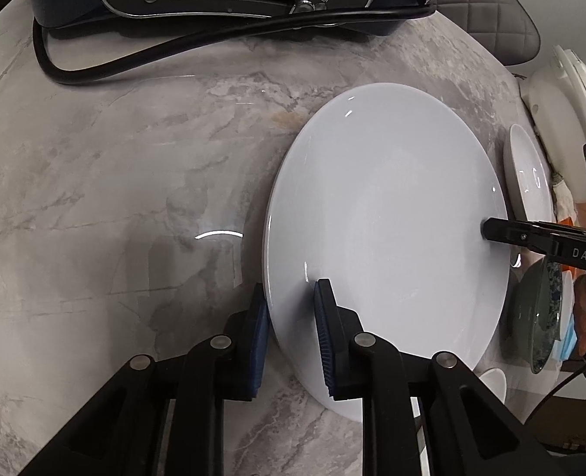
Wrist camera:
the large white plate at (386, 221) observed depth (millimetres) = 162
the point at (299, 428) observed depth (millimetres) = 127
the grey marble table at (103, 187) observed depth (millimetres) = 104
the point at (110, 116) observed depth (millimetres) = 105
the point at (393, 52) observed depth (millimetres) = 183
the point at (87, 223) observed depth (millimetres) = 100
